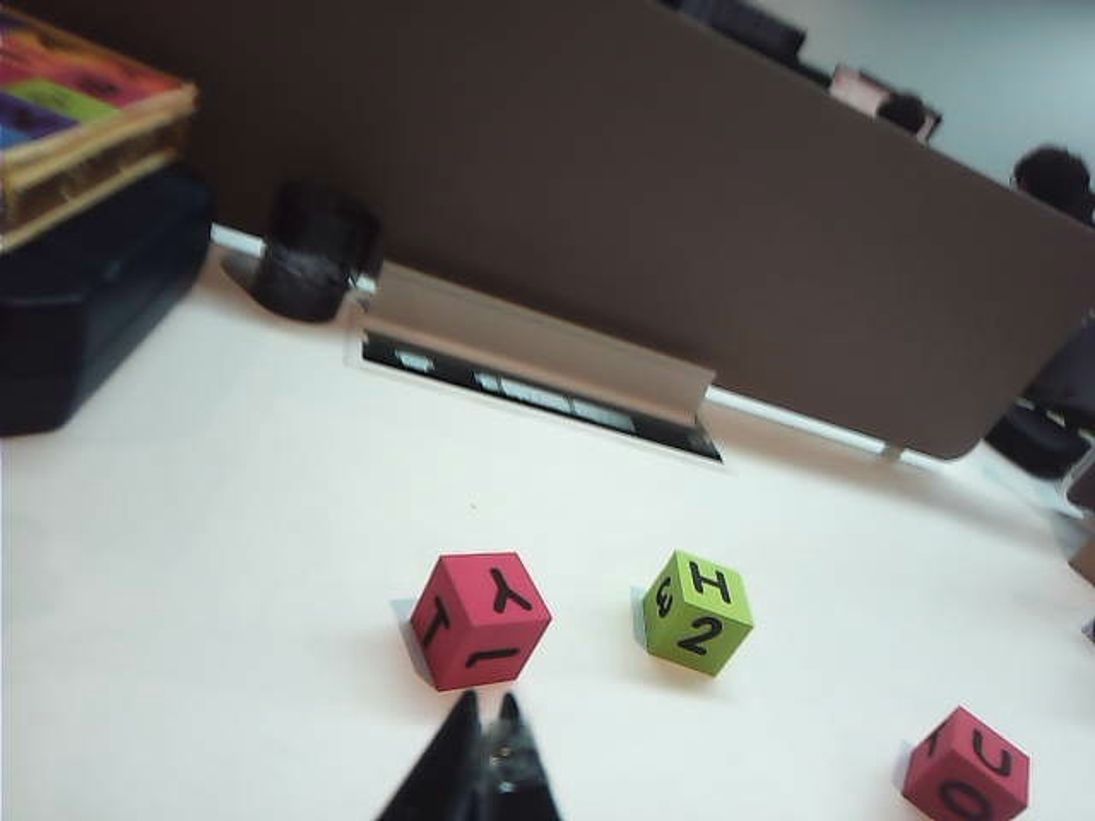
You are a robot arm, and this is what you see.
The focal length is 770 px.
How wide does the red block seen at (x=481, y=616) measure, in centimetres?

8 cm wide.

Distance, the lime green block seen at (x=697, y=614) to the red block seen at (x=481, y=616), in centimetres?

My estimate is 16 cm.

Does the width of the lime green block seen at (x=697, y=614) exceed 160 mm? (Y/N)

N

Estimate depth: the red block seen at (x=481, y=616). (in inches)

That's 15 in.

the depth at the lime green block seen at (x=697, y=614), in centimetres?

Its depth is about 48 cm.

